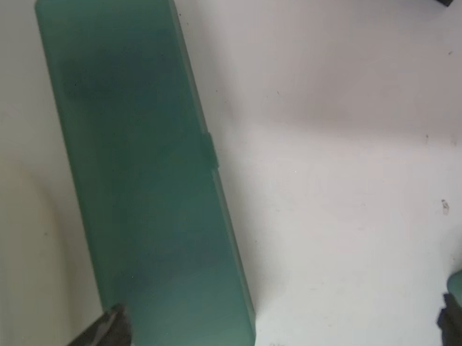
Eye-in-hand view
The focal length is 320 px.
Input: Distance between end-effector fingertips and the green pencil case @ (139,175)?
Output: ~10.5 centimetres
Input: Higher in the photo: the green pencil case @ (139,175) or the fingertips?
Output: the green pencil case @ (139,175)
